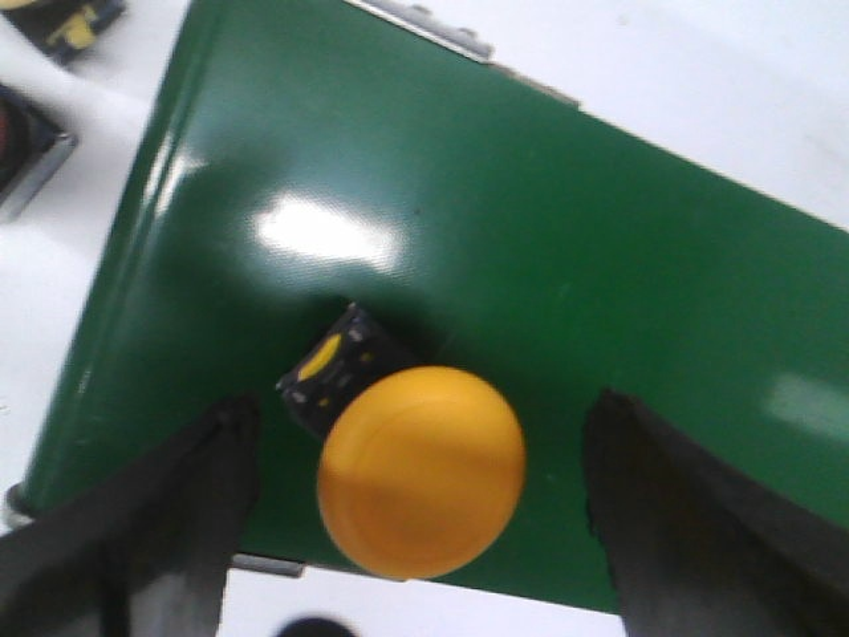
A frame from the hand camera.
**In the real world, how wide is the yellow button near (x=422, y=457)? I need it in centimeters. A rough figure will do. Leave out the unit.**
4

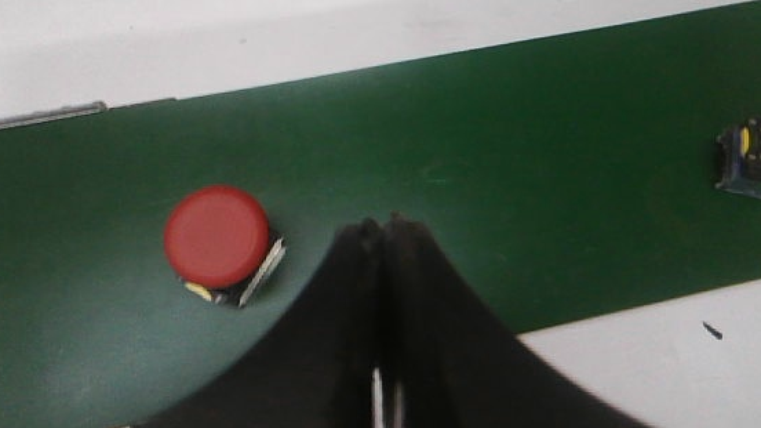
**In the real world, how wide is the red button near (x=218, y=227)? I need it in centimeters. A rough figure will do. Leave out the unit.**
4

